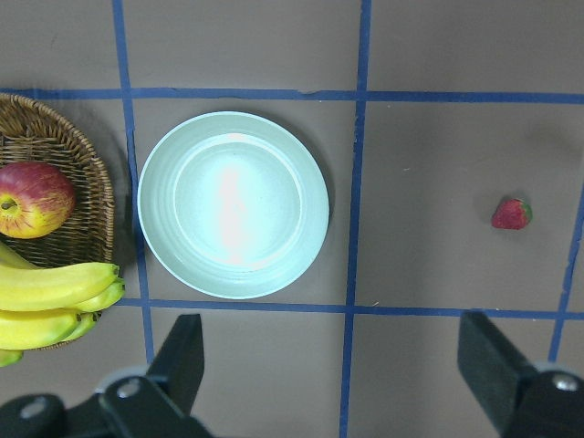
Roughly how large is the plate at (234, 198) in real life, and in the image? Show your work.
Real size ≈ 19.7 cm
Opposite edges: (138, 205), (328, 205)
Apparent size = 328 - 138 = 190 px
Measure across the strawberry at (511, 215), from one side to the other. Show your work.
Real size ≈ 3.0 cm
Opposite edges: (511, 228), (513, 199)
Apparent size = √((513 - 511)² + (228 - 199)²) = 29 px
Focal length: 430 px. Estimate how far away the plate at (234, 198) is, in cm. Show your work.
Depth = focal length · real size / apparent size = 430 · 19.7 / 190 = 44.6 cm
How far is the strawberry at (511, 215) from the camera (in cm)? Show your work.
Depth = focal length · real size / apparent size = 430 · 3.0 / 29 = 44.5 cm
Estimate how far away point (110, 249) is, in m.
0.44
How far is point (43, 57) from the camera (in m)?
0.43
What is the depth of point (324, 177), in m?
0.45
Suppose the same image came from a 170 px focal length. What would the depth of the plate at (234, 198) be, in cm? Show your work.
Depth = focal length · real size / apparent size = 170 · 19.7 / 190 = 17.6 cm
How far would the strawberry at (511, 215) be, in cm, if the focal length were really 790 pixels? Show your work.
Depth = focal length · real size / apparent size = 790 · 3.0 / 29 = 81.7 cm
